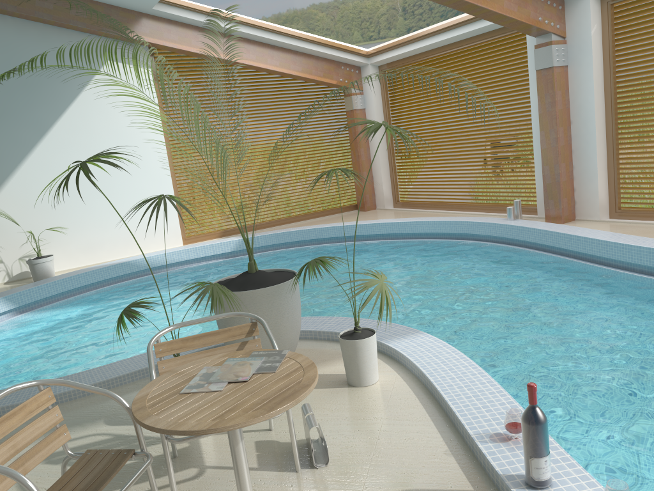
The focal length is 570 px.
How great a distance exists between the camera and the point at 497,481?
8.08ft

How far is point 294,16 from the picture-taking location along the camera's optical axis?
16924 mm

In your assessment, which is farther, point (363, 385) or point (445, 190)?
point (445, 190)

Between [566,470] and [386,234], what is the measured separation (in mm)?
7809

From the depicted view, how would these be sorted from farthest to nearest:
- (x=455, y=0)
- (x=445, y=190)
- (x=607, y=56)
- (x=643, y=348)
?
(x=445, y=190), (x=607, y=56), (x=455, y=0), (x=643, y=348)

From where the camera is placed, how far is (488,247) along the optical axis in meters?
8.44

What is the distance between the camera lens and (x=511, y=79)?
937 cm

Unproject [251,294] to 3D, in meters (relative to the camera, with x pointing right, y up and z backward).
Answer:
(-0.52, -0.34, -3.90)

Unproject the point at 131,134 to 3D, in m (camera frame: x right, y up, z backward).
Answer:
(-3.49, 1.97, -10.09)

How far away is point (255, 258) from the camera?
10005mm

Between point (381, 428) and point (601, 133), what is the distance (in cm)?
639

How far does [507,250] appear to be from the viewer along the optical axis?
8.07 m

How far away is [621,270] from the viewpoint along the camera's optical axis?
6.35 metres

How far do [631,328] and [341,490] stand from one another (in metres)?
3.26

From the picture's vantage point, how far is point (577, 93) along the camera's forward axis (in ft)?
25.8

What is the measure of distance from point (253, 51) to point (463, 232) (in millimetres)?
5266

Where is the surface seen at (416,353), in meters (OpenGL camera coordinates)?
(0.61, -0.74, -3.88)

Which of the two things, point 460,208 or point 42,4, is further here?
point 460,208

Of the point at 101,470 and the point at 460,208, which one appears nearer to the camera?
the point at 101,470

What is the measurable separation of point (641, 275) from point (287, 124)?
794 cm

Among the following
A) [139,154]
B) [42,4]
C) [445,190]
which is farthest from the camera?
[445,190]

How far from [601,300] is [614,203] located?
3060 mm

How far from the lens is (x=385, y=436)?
9.90 feet
